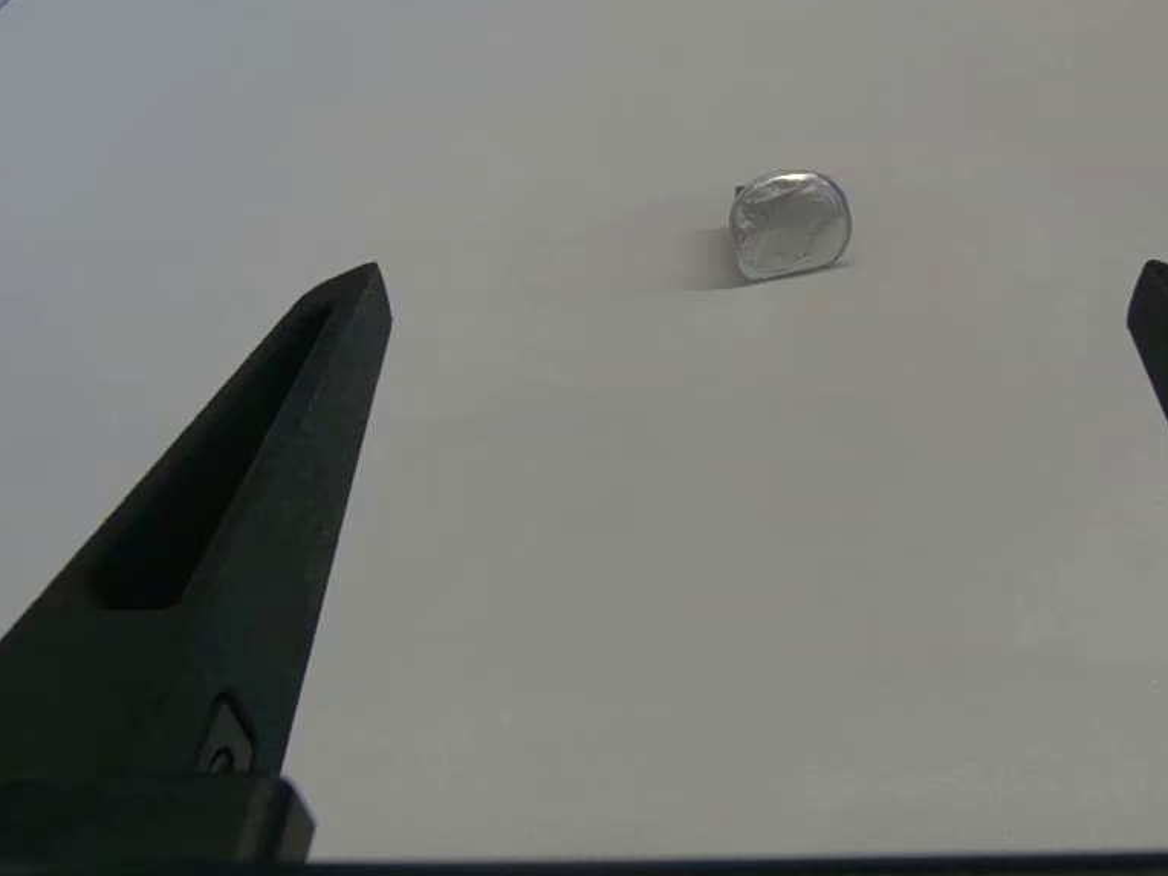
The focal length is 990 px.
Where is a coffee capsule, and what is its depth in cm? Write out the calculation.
Pixel: (789, 227)
Edge pixels: (731, 233), (850, 213)
Apparent size = sqrt((850 - 731)^2 + (233 - 213)^2) = 121 px
Actual size ≈ 3.5 cm
Depth = focal length * actual size / apparent size = 990 * 3.5 / 121 = 28.6 cm
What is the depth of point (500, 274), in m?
0.297
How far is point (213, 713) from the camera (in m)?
0.072
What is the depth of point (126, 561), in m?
0.078
